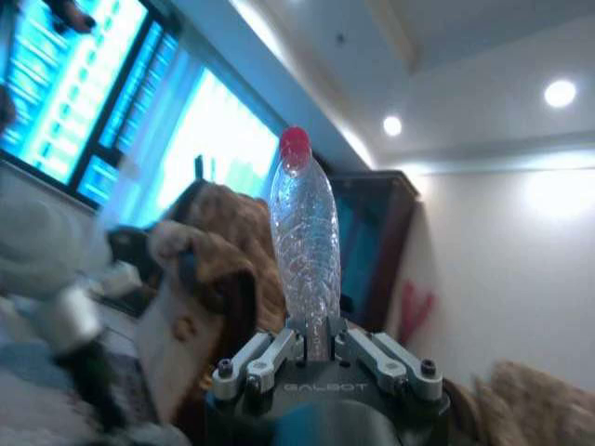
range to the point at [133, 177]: 3.37 m.
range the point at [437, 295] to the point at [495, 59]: 1.64 m.
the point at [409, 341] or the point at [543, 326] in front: The point at [543, 326].
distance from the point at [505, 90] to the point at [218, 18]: 2.79 m.
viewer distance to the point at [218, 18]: 3.17 m.
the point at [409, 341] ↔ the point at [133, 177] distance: 3.22 m.
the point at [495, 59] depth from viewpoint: 2.37 m.
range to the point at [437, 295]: 3.00 m.
